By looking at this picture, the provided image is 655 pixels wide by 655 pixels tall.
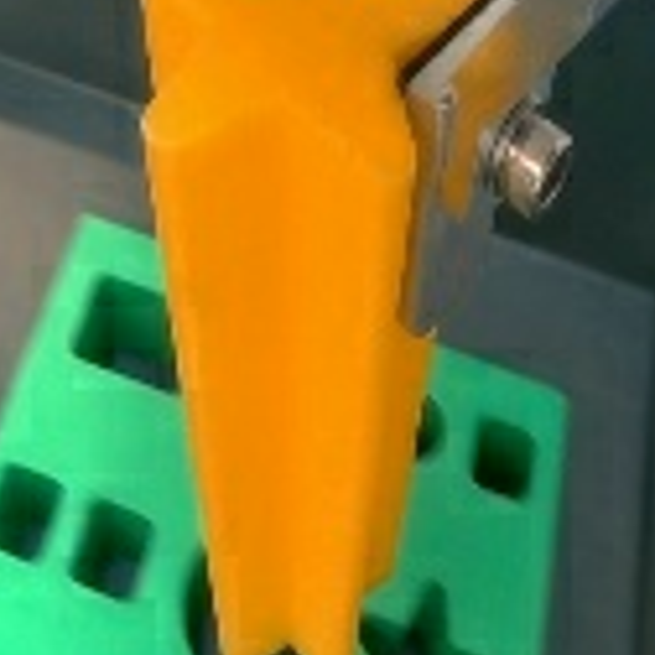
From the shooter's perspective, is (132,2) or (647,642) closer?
(647,642)

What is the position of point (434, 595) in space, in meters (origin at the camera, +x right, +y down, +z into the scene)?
(0.043, 0.081, 0.328)

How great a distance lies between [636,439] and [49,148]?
1.109ft

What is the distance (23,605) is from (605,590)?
259 mm

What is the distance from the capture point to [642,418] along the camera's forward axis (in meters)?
0.419

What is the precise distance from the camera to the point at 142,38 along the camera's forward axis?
45.1 centimetres

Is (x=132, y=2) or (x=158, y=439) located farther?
(x=132, y=2)

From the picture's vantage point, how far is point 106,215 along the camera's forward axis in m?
0.440

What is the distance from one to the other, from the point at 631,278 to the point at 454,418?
0.508 feet

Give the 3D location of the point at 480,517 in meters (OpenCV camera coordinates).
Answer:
(0.063, 0.059, 0.337)

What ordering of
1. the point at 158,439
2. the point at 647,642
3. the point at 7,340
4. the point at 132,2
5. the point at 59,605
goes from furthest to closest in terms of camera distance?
1. the point at 132,2
2. the point at 7,340
3. the point at 647,642
4. the point at 158,439
5. the point at 59,605

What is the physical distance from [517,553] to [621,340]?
146 millimetres

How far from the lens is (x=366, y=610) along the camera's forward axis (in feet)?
1.040

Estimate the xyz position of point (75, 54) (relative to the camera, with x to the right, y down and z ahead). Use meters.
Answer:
(-0.146, -0.118, 0.467)

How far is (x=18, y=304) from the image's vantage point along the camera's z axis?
41.4 centimetres

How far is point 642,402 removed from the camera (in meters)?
0.423

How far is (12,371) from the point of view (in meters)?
0.398

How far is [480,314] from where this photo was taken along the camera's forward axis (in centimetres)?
43.6

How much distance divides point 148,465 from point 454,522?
0.128 m

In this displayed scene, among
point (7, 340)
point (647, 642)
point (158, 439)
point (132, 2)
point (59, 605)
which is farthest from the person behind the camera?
point (132, 2)

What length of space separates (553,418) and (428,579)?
0.082 metres

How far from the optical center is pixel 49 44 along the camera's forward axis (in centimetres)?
46.8

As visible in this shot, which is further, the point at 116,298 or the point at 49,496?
the point at 116,298
